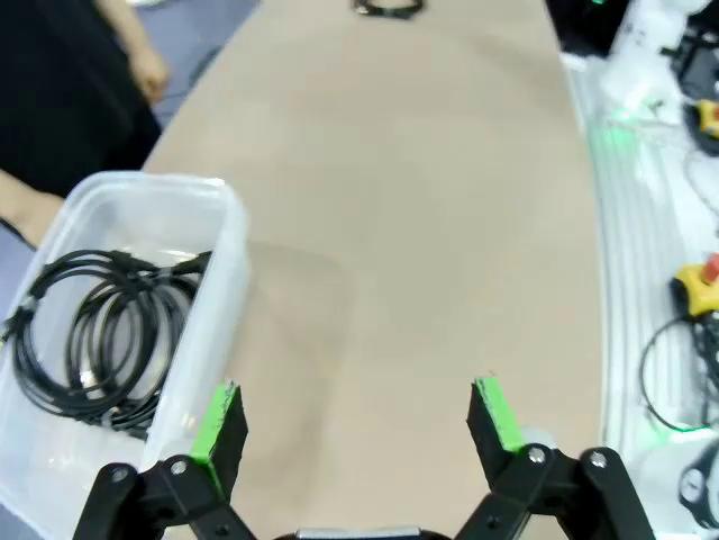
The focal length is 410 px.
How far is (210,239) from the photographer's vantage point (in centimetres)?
39.0

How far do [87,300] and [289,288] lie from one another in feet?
0.723

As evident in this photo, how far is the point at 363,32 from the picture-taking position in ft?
2.026

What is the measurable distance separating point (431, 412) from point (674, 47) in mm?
836

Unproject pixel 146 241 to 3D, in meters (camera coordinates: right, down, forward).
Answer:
(-0.240, -0.040, 0.417)

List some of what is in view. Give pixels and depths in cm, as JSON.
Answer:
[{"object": "container", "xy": [219, 281], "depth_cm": 30.2}]

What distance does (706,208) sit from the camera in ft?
1.987

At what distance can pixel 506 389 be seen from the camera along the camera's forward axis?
0.354 metres

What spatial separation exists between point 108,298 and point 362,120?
38.0 cm

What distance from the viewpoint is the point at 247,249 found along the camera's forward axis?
1.424 ft

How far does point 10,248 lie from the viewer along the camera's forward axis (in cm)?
154.1

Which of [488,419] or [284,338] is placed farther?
[284,338]

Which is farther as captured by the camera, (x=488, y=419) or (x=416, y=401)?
(x=416, y=401)

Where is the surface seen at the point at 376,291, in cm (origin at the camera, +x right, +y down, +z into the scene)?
(1.8, 1.5, 40.4)

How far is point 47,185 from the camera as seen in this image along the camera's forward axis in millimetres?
512

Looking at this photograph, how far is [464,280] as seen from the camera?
404mm

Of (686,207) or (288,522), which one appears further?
(686,207)

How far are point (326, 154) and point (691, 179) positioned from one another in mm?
764
